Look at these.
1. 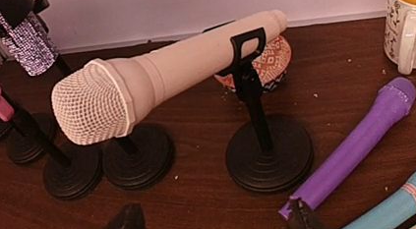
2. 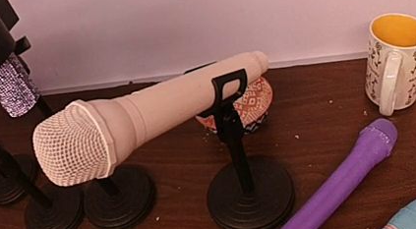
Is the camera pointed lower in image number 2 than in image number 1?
no
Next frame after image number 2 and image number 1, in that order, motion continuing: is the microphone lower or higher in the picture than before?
higher
